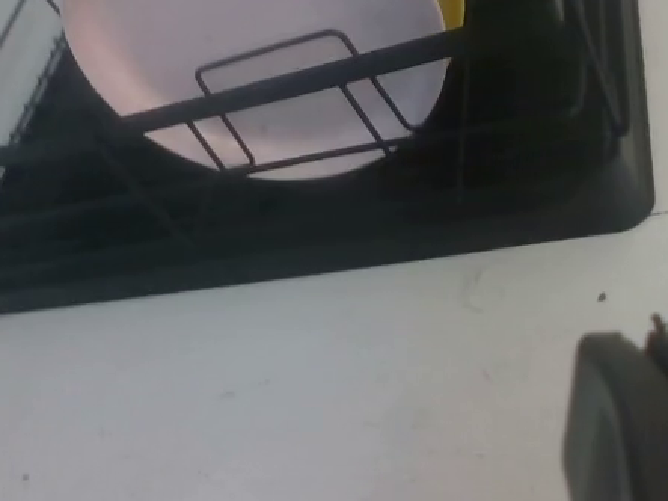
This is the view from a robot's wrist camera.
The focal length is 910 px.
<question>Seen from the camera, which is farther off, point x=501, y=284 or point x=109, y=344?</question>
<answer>point x=109, y=344</answer>
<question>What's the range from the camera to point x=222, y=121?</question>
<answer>48.1 cm</answer>
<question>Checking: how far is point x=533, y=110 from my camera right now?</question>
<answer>43.1 cm</answer>
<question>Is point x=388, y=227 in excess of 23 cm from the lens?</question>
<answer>yes</answer>
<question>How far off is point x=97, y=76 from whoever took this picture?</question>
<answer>45.9 cm</answer>
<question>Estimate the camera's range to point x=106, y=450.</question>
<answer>47.2 cm</answer>
